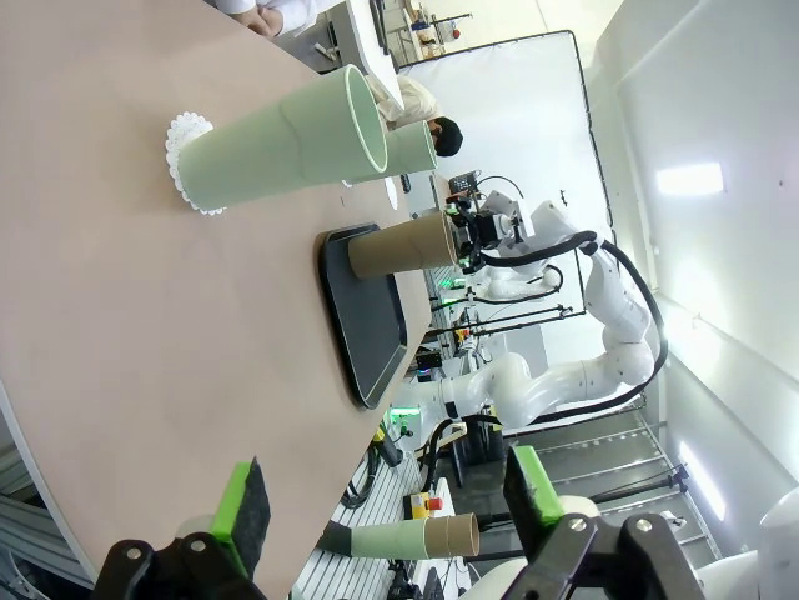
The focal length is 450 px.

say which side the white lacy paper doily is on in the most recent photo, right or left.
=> left
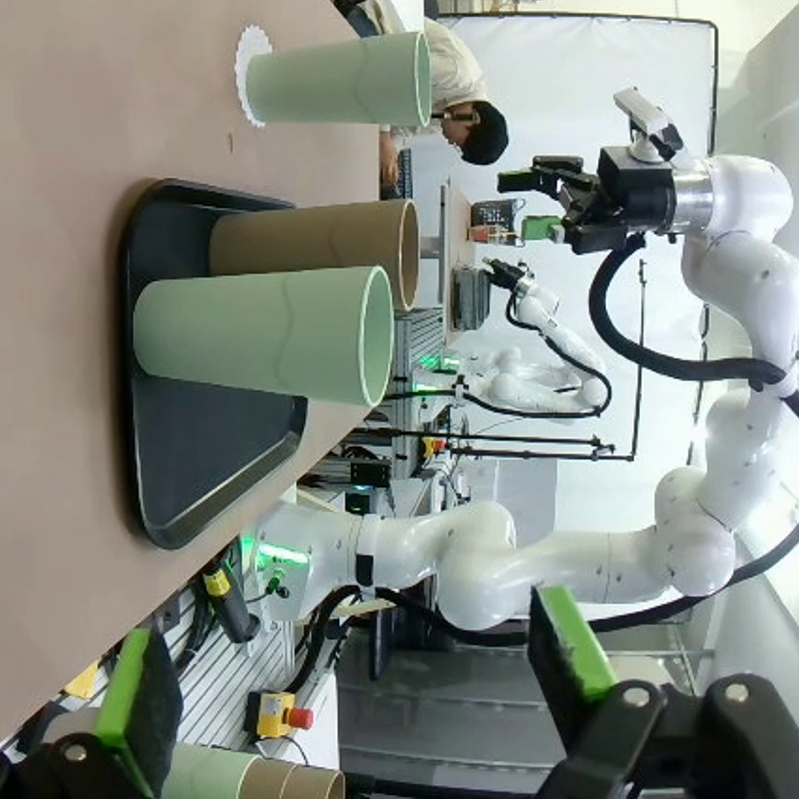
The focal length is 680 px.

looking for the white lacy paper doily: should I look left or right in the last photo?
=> left
